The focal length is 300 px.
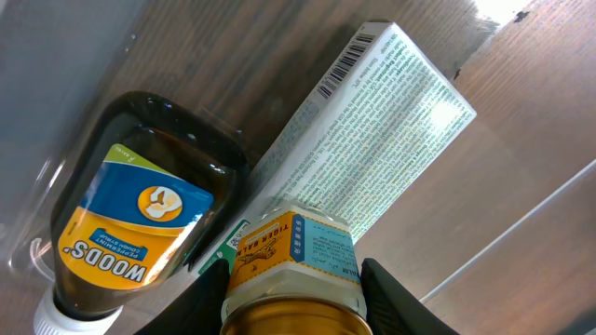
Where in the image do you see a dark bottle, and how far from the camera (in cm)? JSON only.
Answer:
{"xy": [130, 228], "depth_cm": 10.2}

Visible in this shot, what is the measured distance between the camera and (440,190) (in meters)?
0.17

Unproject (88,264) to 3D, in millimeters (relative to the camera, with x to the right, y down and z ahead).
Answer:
(-75, 35, 107)

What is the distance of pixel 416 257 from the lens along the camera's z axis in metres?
0.19

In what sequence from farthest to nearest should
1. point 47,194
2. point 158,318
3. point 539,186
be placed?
point 539,186
point 47,194
point 158,318

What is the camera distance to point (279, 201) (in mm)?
114

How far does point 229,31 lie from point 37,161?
0.10 metres

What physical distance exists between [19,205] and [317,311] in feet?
0.48

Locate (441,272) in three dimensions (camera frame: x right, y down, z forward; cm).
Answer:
(9.5, 6.9, 20.0)

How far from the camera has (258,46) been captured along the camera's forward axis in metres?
0.12

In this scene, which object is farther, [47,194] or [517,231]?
[517,231]

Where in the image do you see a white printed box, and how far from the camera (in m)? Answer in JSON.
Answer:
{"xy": [378, 130], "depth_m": 0.109}

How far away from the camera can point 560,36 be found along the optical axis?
0.443 ft

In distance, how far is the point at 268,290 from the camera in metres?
0.07

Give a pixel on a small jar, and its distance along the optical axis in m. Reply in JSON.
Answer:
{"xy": [293, 256], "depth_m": 0.078}

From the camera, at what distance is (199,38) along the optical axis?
4.52 inches

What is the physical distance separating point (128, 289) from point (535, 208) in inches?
8.79

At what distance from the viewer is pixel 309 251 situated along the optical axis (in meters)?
0.08

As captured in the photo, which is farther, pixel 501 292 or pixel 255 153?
pixel 501 292

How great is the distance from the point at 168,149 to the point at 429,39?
0.371 feet
